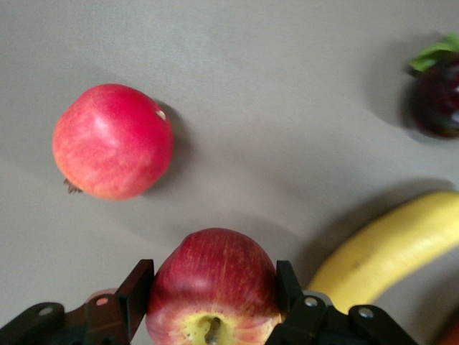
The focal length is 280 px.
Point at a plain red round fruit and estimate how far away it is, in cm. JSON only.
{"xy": [113, 136], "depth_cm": 16.2}
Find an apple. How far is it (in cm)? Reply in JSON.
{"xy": [214, 297], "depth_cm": 12.4}
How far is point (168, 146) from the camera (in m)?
0.189
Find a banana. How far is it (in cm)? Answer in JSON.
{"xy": [418, 231], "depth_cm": 19.5}
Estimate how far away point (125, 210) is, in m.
0.248
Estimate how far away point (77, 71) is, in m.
0.226
